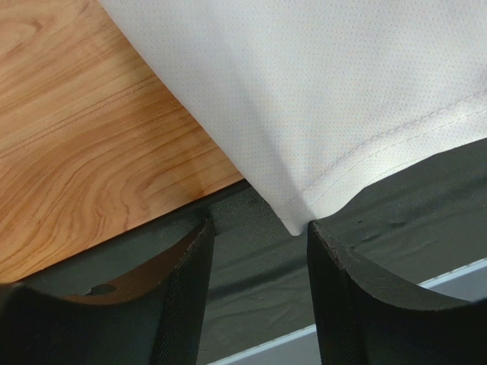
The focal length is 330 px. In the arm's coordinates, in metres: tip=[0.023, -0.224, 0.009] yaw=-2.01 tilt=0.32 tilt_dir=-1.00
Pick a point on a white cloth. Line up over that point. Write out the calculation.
White cloth: pixel (339, 87)
Going straight down, the gripper lands at: (258, 219)
Offset right in the picture ≈ 0.028 m
Offset up in the picture ≈ 0.062 m
Picture right, in the arm's axes = (cos(yaw), sin(yaw)) = (cos(-2.01), sin(-2.01)) = (-0.425, -0.905)
Picture up, in the arm's axes = (-sin(yaw), cos(yaw)) = (0.905, -0.425)
Move = offset right × picture right + offset up × picture up = 0.028 × (-0.425, -0.905) + 0.062 × (0.905, -0.425) = (0.044, -0.052) m
Goal = tip + move = (0.023, -0.224) + (0.044, -0.052) = (0.067, -0.276) m
Length of the move = √(0.044² + (-0.052)²) = 0.068 m
Lined up to begin with (within 0.02 m)? 0.068 ≥ 0.02, so no
